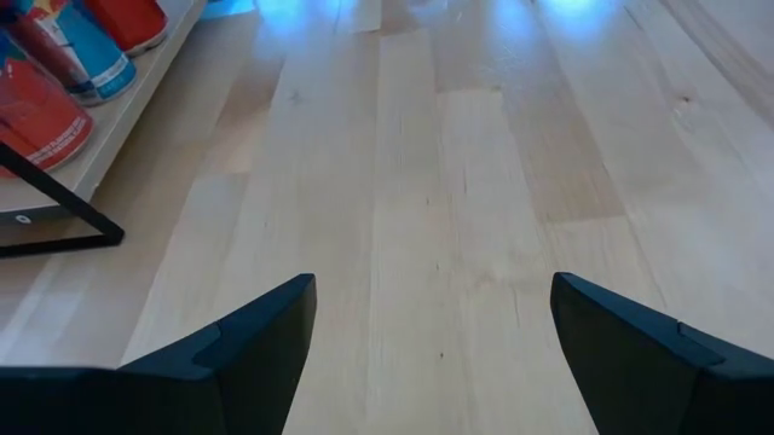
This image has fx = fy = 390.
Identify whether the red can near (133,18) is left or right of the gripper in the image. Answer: left
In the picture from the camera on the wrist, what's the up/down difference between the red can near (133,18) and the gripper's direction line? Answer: up 4 inches
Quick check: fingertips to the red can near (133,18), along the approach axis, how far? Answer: around 10 inches
